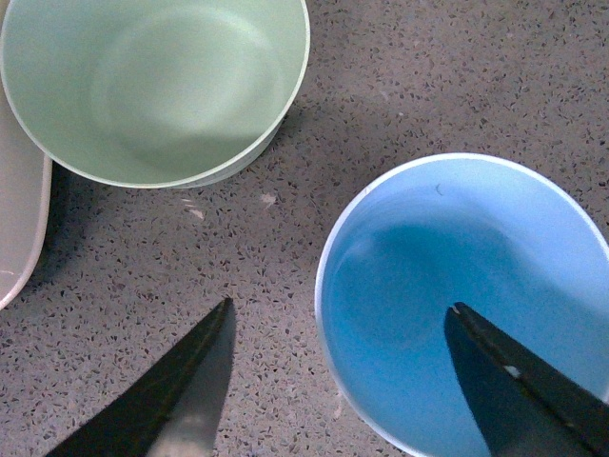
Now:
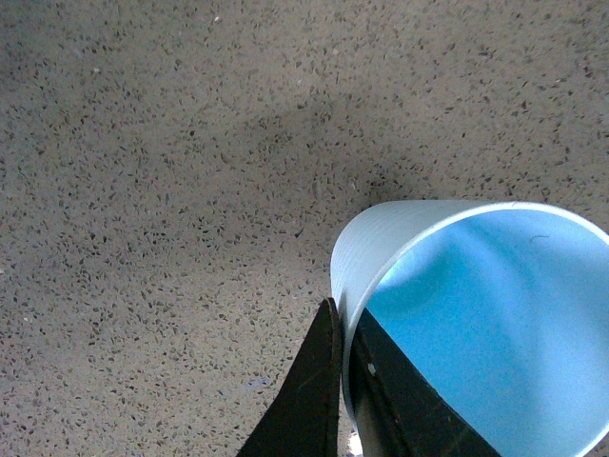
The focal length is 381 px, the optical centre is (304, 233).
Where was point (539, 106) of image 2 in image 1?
out of view
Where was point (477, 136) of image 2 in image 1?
out of view
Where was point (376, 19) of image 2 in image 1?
out of view
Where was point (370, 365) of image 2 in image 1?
on the gripper
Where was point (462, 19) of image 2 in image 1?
out of view
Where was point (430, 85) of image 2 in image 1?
out of view
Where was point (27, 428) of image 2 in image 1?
out of view
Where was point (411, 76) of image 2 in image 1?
out of view
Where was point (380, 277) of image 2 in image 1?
moved
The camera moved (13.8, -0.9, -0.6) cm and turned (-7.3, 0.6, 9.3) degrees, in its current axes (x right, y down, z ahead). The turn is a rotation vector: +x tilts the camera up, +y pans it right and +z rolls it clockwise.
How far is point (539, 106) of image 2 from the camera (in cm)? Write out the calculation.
In image 1: out of view, so can't triangulate
Depth ≈ 18.6 cm
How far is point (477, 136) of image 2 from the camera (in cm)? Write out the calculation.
In image 1: out of view, so can't triangulate
Depth ≈ 18.6 cm
